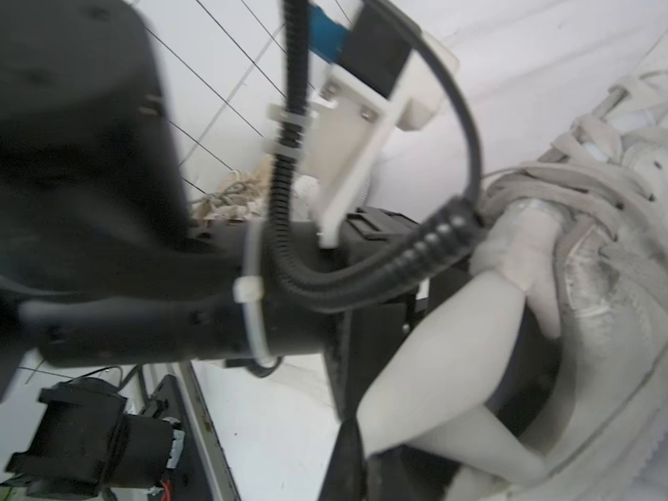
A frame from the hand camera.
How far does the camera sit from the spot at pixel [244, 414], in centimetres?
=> around 38.2 centimetres
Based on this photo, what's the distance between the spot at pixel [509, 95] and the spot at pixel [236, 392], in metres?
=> around 0.414 metres
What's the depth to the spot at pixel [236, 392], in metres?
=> around 0.406 metres
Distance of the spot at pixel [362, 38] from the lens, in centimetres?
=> around 12.8 centimetres
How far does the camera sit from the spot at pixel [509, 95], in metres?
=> around 0.337 metres
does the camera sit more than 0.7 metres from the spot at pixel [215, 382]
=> no
